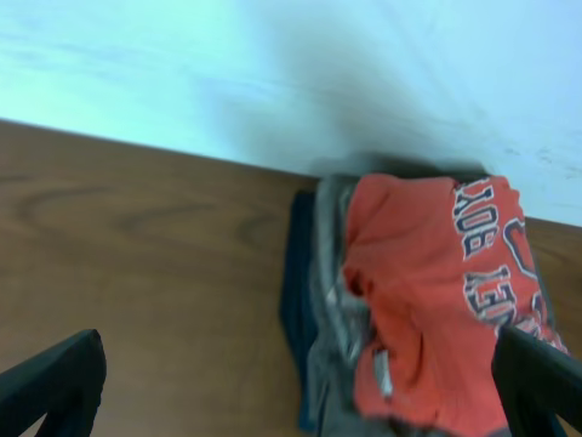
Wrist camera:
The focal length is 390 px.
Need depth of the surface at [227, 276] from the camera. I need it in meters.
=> Along the camera's viewing axis, the surface at [227, 276] is 0.452 m out.
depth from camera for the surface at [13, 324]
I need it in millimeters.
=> In this image, the depth of the surface at [13, 324] is roughly 390 mm.
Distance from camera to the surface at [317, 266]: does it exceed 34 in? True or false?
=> false
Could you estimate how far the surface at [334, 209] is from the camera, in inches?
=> From where the picture was taken, the surface at [334, 209] is about 15.6 in away.
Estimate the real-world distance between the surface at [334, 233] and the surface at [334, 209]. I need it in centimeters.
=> The vector from the surface at [334, 233] to the surface at [334, 209] has a length of 2.4 cm.
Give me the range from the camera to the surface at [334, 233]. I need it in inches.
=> From the lens, the surface at [334, 233] is about 15.5 in away.
